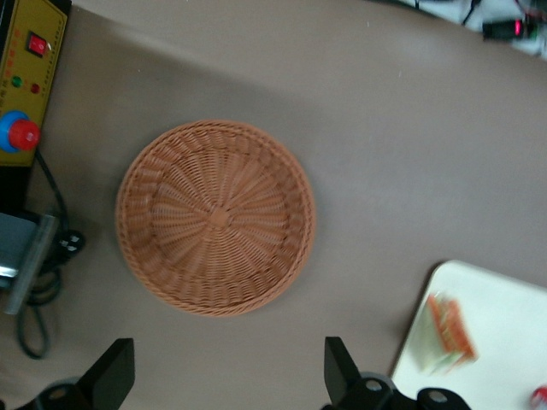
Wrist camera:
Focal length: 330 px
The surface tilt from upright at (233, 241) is 88 deg.
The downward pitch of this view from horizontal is 84 deg.
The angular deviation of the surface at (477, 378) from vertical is 89 deg.
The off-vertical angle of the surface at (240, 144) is 40 deg.
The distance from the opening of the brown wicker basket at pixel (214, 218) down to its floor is 1.6 inches.
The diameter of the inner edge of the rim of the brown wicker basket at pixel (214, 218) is 10.8 inches.
